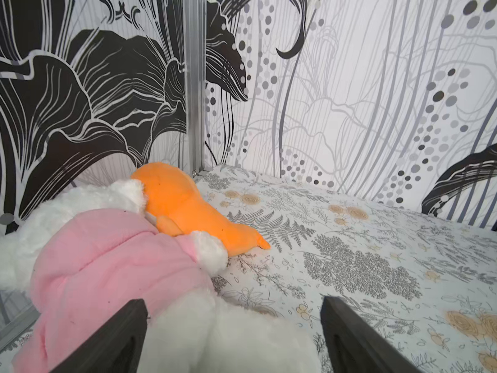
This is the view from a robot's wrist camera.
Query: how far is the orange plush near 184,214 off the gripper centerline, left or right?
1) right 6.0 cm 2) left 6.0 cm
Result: 2)
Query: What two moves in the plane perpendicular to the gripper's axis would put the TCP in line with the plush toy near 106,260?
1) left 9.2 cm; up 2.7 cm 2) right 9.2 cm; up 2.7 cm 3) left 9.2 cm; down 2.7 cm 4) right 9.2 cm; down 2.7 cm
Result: 3)
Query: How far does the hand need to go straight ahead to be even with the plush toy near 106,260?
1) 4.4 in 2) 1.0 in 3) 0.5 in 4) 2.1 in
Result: 4)
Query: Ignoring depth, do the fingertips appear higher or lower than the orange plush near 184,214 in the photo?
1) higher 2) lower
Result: 2)
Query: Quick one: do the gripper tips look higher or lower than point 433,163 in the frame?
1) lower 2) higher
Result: 1)
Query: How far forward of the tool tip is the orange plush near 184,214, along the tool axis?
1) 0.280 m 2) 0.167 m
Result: 2)
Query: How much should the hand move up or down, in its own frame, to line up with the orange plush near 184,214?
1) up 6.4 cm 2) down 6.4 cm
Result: 2)
